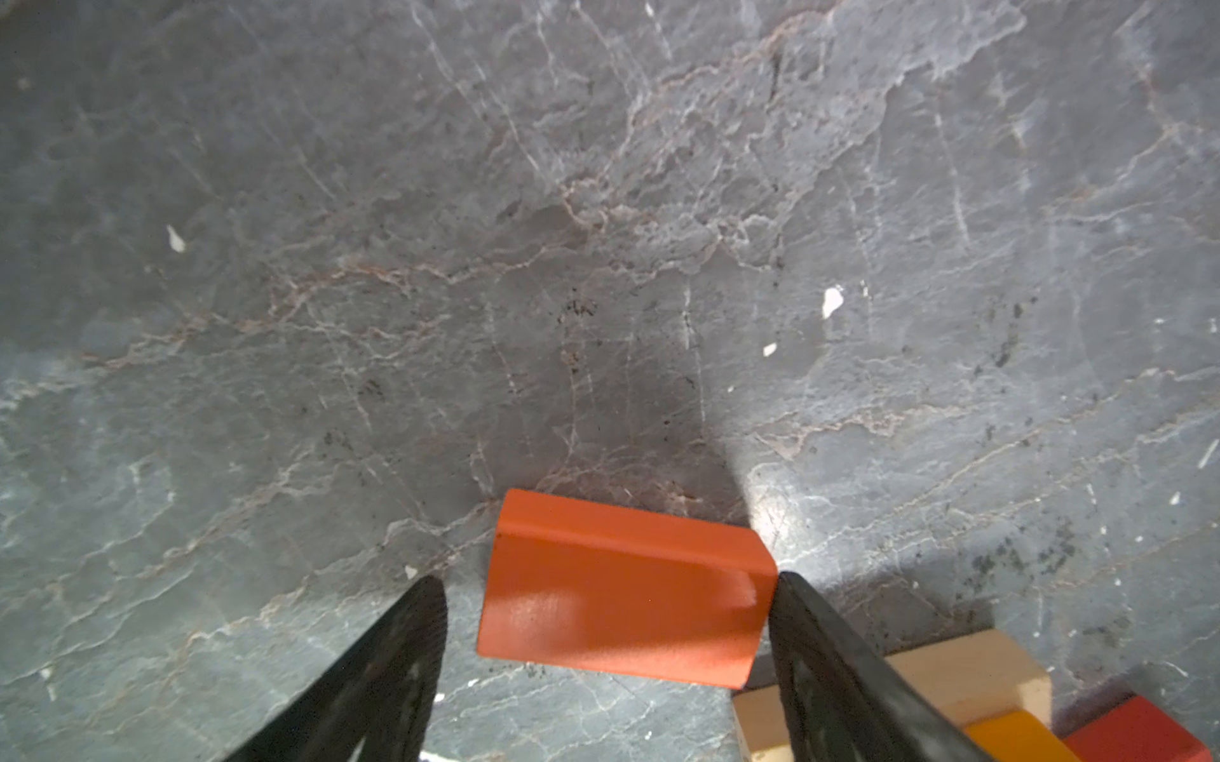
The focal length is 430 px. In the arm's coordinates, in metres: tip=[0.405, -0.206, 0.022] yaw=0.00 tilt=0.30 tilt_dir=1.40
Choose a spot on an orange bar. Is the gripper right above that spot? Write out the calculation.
Orange bar: at (624, 591)
Spot straight below the gripper: (606, 606)
Error right in the picture ~ 0.003 m
Error up in the picture ~ 0.007 m
Picture right, in the arm's axes = (cos(yaw), sin(yaw)) = (cos(0.00), sin(0.00)) = (1.000, 0.000)
Picture up, in the arm's axes = (-sin(yaw), cos(yaw)) = (0.000, 1.000)
Move = error right * picture right + error up * picture up = 0.003 * (1.000, 0.000) + 0.007 * (0.000, 1.000) = (0.003, 0.007) m
New position = tip + move = (0.405, -0.206) + (0.003, 0.007) = (0.408, -0.199) m
Length of the move = sqrt(0.003**2 + 0.007**2) = 0.008 m
Lined up (within 0.02 m)? 0.008 < 0.02, so yes
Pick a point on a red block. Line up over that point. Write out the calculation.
Red block: at (1112, 741)
Spot straight below the gripper: (606, 606)
Error right in the picture ~ 0.142 m
Error up in the picture ~ -0.054 m
Picture right, in the arm's axes = (cos(yaw), sin(yaw)) = (cos(0.00), sin(0.00)) = (1.000, 0.000)
Picture up, in the arm's axes = (-sin(yaw), cos(yaw)) = (0.000, 1.000)
Move = error right * picture right + error up * picture up = 0.142 * (1.000, 0.000) + (-0.054) * (0.000, 1.000) = (0.142, -0.054) m
New position = tip + move = (0.405, -0.206) + (0.142, -0.054) = (0.547, -0.260) m
Length of the move = sqrt(0.142**2 + (-0.054)**2) = 0.152 m
Lined up already (within 0.02 m)? 0.152 >= 0.02, so no
